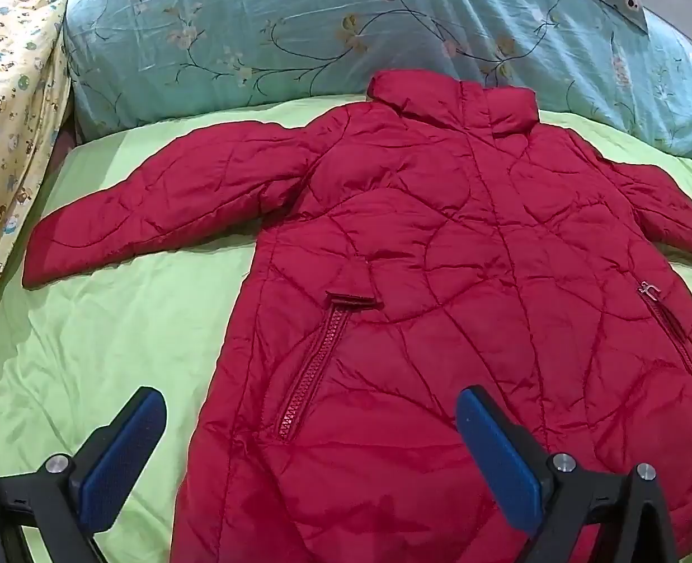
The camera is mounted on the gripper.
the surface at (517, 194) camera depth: 0.359 m
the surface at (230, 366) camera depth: 0.220 m
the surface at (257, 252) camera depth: 0.307 m
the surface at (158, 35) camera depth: 0.391 m
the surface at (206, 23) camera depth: 0.390 m
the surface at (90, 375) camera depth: 0.249 m
